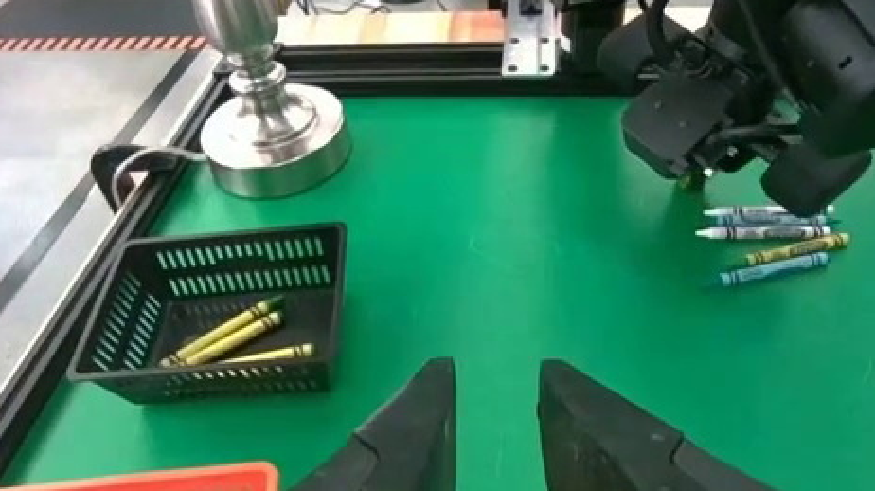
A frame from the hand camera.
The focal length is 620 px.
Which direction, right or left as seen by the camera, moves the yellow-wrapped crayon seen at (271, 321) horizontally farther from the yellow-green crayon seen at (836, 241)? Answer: left
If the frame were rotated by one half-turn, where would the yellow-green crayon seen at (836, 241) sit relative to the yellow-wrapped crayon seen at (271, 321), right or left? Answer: left
